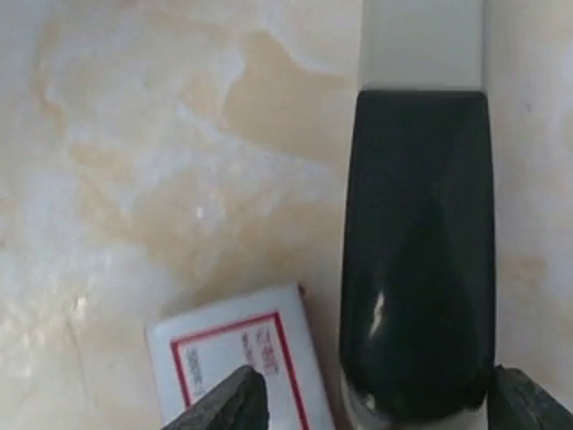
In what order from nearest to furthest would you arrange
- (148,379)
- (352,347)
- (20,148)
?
(352,347) → (148,379) → (20,148)

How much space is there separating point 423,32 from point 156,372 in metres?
0.097

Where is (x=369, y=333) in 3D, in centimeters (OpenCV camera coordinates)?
(1.4, 2.0, 13.0)

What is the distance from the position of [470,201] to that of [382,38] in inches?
1.60

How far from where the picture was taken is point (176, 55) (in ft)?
0.714

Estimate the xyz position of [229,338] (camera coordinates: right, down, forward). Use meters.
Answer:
(-0.013, 0.029, 0.181)

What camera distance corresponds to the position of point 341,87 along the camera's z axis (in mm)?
206

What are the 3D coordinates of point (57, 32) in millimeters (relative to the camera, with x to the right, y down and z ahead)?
(-61, -49, 226)

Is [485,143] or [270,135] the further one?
[270,135]

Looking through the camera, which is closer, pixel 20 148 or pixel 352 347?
pixel 352 347

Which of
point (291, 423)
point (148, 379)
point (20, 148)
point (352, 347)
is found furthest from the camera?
point (20, 148)

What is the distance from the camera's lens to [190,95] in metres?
0.214

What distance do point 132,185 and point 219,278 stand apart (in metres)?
0.035

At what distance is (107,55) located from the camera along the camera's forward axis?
8.72 inches

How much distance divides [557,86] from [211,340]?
0.109m

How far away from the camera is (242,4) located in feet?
0.715

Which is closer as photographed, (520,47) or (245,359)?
(245,359)

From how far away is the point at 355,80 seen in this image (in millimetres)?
206

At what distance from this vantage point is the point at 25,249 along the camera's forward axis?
211 mm

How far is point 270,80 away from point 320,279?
56 millimetres

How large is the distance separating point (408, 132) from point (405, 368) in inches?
1.76

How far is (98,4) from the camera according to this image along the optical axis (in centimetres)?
22.6

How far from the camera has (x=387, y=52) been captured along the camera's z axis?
0.154m
